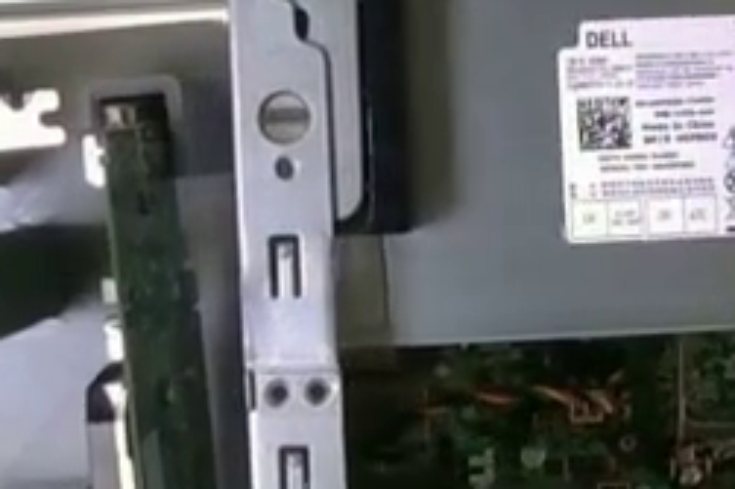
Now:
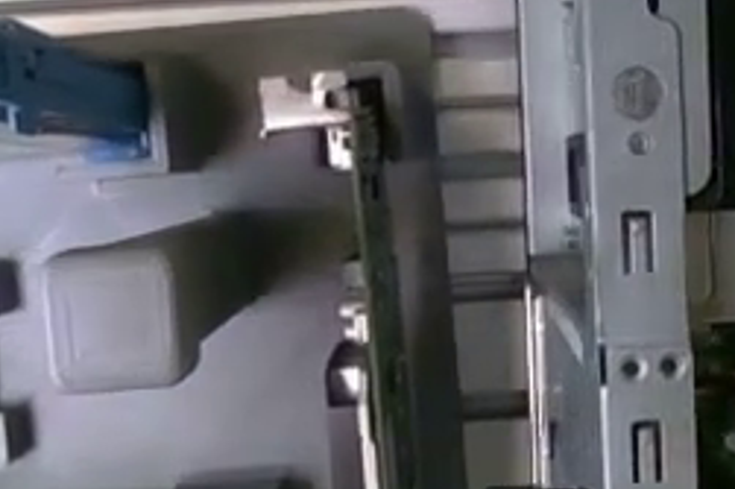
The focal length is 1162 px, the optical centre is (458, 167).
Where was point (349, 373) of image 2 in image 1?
[113, 389]
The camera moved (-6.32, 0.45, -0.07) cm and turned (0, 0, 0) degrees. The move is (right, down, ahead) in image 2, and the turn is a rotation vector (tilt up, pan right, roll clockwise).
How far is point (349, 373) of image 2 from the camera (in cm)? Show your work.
In image 1: (113, 389)
Lens distortion: small
Corrected for the turn = (113, 389) rotated by (0, 0, 0) degrees = (113, 389)
Parallax in x = 113 - 349 = -236 px
Pixels from centre = 113 - 458 = -345 px
Depth = (focal length × move right - pixels from centre × move ahead) / parallax = (1162 × (-6.32) - (-345) × (-0.07)) / (-236) = (-7343.84 - 24.15) / (-236) = -7367.99 / (-236) = 31.2 cm
